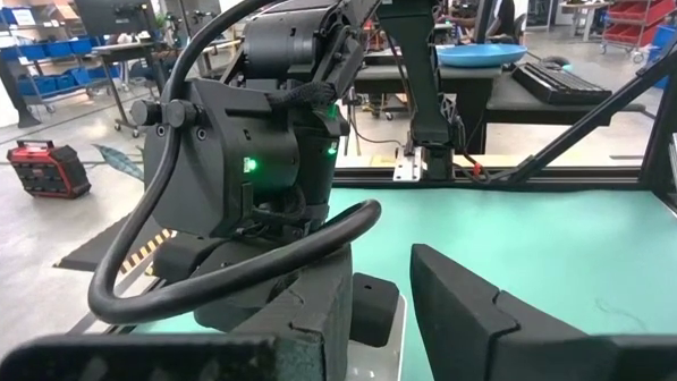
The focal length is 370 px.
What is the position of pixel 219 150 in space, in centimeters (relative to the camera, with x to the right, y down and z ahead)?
(-5.6, -1.9, 17.5)

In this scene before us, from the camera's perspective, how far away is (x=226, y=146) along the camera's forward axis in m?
0.176

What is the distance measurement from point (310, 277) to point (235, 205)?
0.113 metres

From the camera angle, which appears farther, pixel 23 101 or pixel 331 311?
pixel 23 101

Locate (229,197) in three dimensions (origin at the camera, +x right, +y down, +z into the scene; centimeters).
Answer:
(-5.3, 0.4, 18.1)

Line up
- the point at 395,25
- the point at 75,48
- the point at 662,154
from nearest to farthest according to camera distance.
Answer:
the point at 395,25
the point at 662,154
the point at 75,48

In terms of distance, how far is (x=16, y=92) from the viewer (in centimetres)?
434.2

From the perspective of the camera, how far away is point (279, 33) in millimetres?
236

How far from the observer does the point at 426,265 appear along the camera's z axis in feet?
0.293

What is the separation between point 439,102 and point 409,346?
35.5 cm

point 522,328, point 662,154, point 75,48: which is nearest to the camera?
point 522,328

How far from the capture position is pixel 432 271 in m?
0.085

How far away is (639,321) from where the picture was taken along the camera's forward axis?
40.8 cm

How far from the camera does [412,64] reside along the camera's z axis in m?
0.499

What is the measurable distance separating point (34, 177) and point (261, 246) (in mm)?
3741

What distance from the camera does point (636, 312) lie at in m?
0.422

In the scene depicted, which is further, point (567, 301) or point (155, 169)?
point (567, 301)

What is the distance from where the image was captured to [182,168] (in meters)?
0.183

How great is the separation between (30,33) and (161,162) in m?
5.537

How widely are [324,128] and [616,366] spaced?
0.697 feet

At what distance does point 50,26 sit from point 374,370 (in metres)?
5.499

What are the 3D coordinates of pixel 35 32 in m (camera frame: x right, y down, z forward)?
(-3.406, -1.780, 4.211)

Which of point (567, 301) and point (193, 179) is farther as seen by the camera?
point (567, 301)
